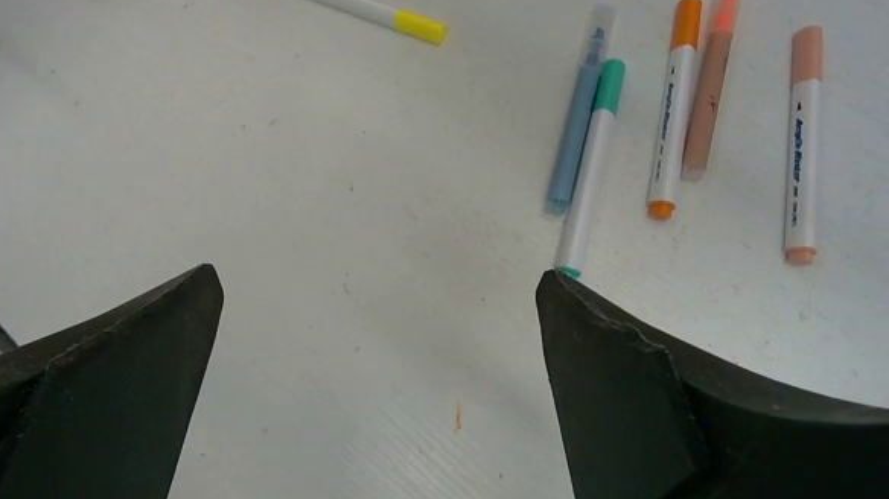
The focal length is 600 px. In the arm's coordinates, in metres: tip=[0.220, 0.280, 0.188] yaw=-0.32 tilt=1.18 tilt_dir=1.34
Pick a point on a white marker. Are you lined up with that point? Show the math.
White marker: pixel (806, 46)
Spot straight below the gripper: (459, 340)
Error right in the image ≈ 0.181 m
Error up in the image ≈ 0.143 m
Image right, in the arm's axes = (cos(yaw), sin(yaw)) = (cos(-0.32), sin(-0.32)) = (0.949, -0.315)
Image up, in the arm's axes = (-sin(yaw), cos(yaw)) = (0.315, 0.949)
Move = error right * image right + error up * image up = 0.181 * (0.949, -0.315) + 0.143 * (0.315, 0.949) = (0.217, 0.079) m
New position = tip + move = (0.220, 0.280) + (0.217, 0.079) = (0.437, 0.359) m
Distance to move = sqrt(0.217^2 + 0.079^2) = 0.231 m
Lined up (within 0.02 m)? 0.231 >= 0.02, so no
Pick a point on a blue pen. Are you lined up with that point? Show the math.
Blue pen: pixel (603, 15)
Spot straight below the gripper: (459, 340)
Error right in the image ≈ 0.086 m
Error up in the image ≈ 0.176 m
Image right, in the arm's axes = (cos(yaw), sin(yaw)) = (cos(-0.32), sin(-0.32)) = (0.949, -0.315)
Image up, in the arm's axes = (-sin(yaw), cos(yaw)) = (0.315, 0.949)
Move = error right * image right + error up * image up = 0.086 * (0.949, -0.315) + 0.176 * (0.315, 0.949) = (0.137, 0.140) m
New position = tip + move = (0.220, 0.280) + (0.137, 0.140) = (0.357, 0.420) m
Distance to move = sqrt(0.137^2 + 0.140^2) = 0.196 m
Lined up (within 0.02 m)? 0.196 >= 0.02, so no
